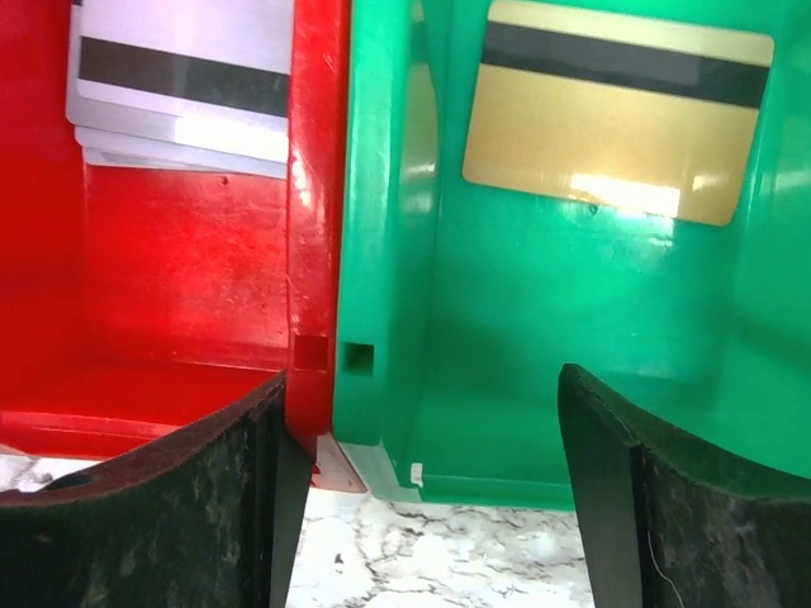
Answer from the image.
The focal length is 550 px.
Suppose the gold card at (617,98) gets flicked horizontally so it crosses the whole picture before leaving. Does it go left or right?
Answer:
Left
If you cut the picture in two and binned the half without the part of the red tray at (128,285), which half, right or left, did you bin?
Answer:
Right
